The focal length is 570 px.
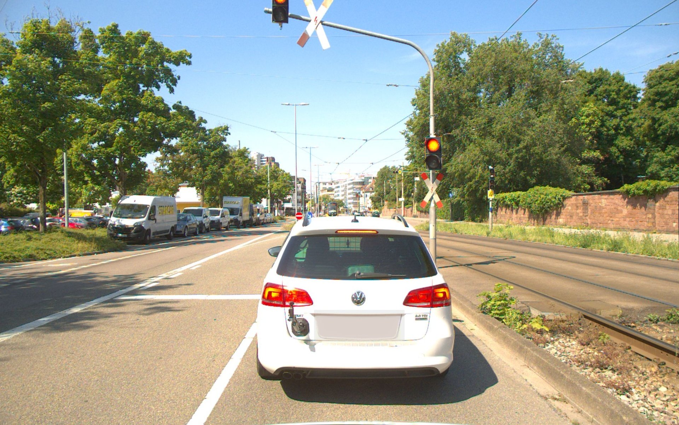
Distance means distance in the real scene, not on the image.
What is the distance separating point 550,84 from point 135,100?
3857 cm

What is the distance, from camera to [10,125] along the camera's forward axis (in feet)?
71.2

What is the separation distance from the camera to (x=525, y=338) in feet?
20.9

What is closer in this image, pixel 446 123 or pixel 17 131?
pixel 17 131

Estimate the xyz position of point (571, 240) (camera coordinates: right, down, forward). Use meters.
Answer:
(8.12, 1.08, 20.46)

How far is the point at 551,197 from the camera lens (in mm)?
36790

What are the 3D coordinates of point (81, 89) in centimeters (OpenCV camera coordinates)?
(-1133, -488, 2454)

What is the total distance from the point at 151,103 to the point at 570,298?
91.9 feet

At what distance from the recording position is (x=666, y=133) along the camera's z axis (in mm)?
77787

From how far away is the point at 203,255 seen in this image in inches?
785

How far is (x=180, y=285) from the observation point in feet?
38.3

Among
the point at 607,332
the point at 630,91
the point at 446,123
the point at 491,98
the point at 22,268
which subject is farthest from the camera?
the point at 630,91

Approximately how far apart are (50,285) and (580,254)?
1428 centimetres

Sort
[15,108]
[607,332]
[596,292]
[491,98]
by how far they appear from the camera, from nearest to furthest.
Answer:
1. [607,332]
2. [596,292]
3. [15,108]
4. [491,98]

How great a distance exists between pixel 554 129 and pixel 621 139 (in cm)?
2618

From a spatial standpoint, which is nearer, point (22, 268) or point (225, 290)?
point (225, 290)

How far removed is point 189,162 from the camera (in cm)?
4622

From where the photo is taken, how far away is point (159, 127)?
32968mm

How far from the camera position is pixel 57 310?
8879 mm

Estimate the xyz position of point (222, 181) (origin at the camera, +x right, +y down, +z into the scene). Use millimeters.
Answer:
(-14085, -3055, 65510)

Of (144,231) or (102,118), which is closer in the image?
(144,231)

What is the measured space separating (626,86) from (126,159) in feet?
228

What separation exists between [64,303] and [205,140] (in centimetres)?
4707
